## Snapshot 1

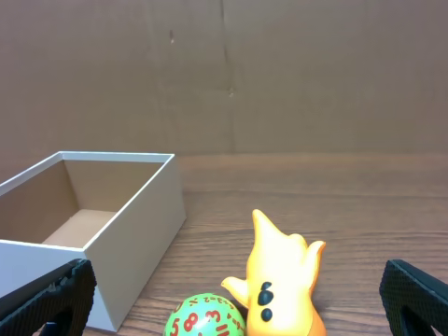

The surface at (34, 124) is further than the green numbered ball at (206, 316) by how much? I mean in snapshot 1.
about 18.7 in
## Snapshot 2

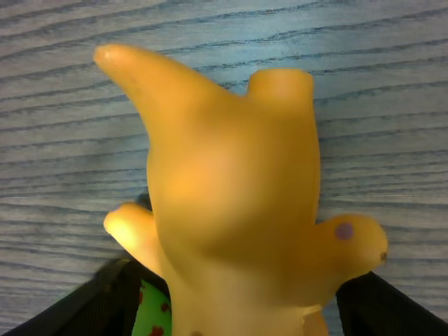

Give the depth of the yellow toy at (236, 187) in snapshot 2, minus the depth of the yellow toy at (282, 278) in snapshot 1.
-6.7 in
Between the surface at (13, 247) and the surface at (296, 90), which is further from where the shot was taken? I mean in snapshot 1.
the surface at (296, 90)
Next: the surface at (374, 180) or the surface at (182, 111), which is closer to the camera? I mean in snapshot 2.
the surface at (182, 111)
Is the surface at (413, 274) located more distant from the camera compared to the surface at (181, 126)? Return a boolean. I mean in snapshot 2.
true
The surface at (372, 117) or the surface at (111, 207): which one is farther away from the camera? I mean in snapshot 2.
the surface at (111, 207)
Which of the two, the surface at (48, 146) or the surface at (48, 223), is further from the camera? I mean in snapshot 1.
the surface at (48, 146)
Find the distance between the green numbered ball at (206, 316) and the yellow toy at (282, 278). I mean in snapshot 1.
about 2.8 in
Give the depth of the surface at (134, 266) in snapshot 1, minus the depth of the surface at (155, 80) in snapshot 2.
9.1 in
